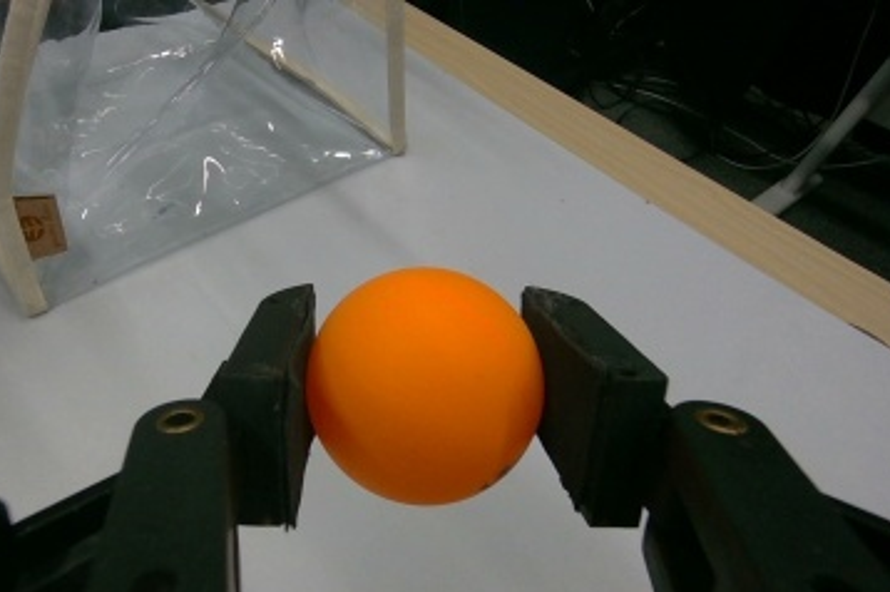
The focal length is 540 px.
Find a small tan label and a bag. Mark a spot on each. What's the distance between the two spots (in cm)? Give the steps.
Small tan label: pixel (36, 207), depth ≈ 25.4 cm
Bag: pixel (128, 118), depth ≈ 38.1 cm
Difference across the image ≈ 8.6 cm
Depth difference = 38.1 - 25.4 = 12.7 cm
Total distance = √(difference across the image² + depth difference²) = √(8.6² + 12.7²) = 15.3 cm
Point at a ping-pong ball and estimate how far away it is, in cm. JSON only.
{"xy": [423, 371], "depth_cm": 7.9}
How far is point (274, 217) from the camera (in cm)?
32.8
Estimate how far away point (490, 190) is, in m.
0.359
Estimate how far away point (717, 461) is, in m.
0.060
